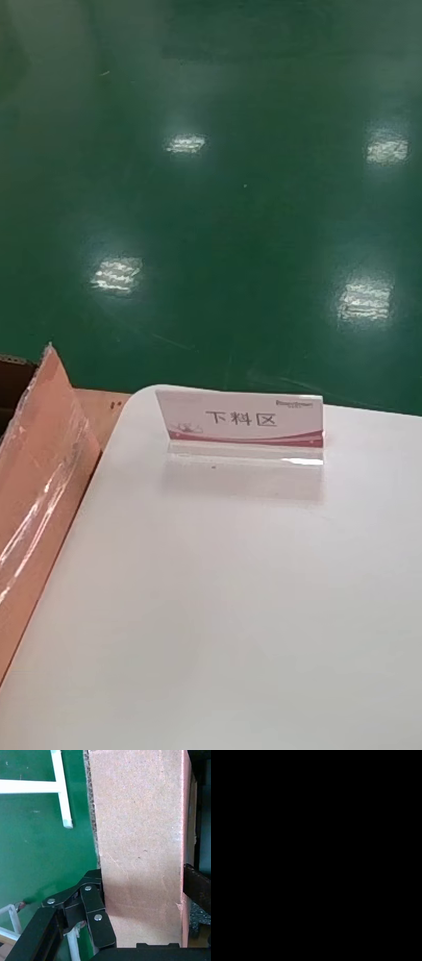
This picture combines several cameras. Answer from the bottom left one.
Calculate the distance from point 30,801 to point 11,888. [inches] 41.2in
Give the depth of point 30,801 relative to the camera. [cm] 141.7cm
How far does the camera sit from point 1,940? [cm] 149.9cm
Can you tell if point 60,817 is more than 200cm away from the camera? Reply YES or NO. NO
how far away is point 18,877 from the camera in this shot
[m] 1.915m
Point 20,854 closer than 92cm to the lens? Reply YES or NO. NO
